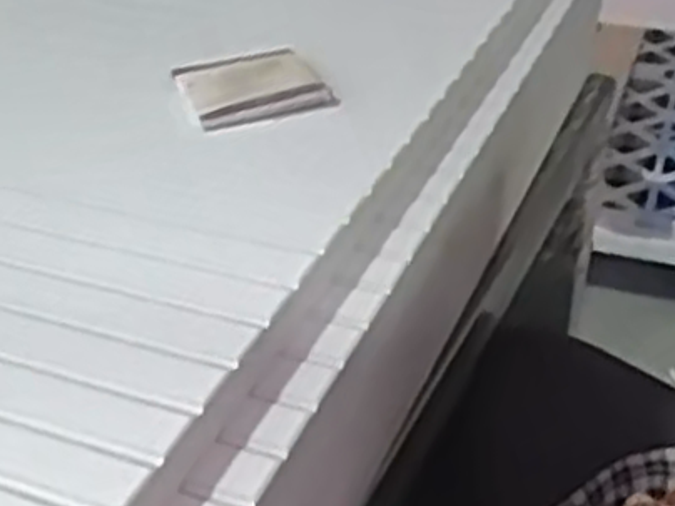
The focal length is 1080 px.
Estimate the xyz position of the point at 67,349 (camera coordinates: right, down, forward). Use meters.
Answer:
(-0.129, 0.046, 0.512)

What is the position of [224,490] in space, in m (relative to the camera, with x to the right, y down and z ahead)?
(-0.029, 0.061, 0.277)

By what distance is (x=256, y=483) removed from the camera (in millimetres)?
280

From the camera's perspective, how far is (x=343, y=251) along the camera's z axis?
357 mm

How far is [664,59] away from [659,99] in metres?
0.125

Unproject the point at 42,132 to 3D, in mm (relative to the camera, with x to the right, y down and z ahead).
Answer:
(-218, -89, 790)

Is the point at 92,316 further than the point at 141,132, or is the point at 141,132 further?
the point at 141,132

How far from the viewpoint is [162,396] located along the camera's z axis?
488 mm

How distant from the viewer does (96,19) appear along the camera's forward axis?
2.515 ft

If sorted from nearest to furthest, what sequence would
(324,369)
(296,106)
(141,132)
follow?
1. (324,369)
2. (296,106)
3. (141,132)

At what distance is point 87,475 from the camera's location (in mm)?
446

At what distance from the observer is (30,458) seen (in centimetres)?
45.7

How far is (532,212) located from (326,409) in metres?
0.287

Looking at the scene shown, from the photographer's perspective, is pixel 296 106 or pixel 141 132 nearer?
pixel 296 106

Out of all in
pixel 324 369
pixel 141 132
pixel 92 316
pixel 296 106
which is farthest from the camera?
pixel 141 132

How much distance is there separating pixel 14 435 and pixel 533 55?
0.939ft

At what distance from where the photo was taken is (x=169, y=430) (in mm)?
473

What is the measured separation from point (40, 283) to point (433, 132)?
0.824 feet

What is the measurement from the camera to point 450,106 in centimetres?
43.4

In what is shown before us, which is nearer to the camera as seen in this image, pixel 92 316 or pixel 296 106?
pixel 296 106

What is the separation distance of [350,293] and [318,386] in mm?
46

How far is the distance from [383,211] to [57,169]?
18.91 inches

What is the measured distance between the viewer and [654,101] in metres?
1.665
